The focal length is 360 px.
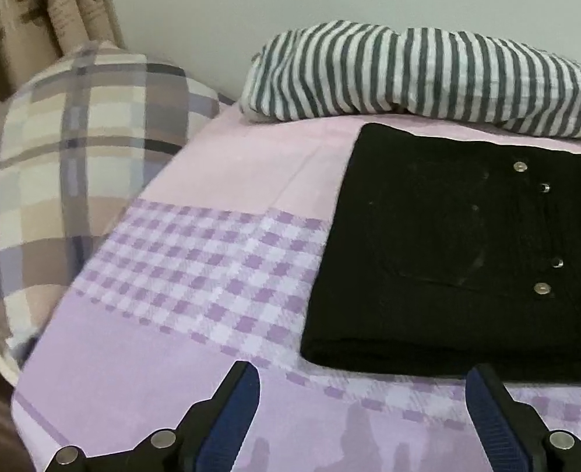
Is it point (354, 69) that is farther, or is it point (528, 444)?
point (354, 69)

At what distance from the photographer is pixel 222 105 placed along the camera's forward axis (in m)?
0.536

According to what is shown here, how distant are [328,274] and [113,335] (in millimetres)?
185

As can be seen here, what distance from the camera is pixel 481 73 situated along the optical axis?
1.172ft

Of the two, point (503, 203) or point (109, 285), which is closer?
point (503, 203)

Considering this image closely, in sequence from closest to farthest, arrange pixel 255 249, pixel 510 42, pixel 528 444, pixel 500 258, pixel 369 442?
1. pixel 528 444
2. pixel 369 442
3. pixel 500 258
4. pixel 255 249
5. pixel 510 42

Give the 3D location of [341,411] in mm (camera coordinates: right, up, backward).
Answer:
(27, -101, -188)

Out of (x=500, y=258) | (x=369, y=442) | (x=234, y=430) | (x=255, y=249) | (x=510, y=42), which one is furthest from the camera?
(x=510, y=42)

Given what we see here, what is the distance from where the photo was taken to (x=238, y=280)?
278 mm

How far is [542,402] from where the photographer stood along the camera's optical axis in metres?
0.158

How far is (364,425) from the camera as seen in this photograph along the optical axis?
0.179 metres

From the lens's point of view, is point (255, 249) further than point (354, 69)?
No

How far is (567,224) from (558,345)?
10.5 centimetres

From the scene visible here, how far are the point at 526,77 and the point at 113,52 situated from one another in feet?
2.078

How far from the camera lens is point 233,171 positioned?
401mm

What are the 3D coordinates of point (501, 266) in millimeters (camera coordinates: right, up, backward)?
(135, -18, -203)

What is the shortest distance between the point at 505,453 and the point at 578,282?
0.179 metres

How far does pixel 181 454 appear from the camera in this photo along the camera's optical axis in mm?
68

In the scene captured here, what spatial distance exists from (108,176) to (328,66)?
30.0 centimetres

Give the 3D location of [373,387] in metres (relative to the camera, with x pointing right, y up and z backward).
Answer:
(0.047, -0.090, -0.194)

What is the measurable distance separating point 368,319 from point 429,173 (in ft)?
0.454

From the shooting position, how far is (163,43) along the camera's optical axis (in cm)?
59.7

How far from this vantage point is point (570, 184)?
226 mm
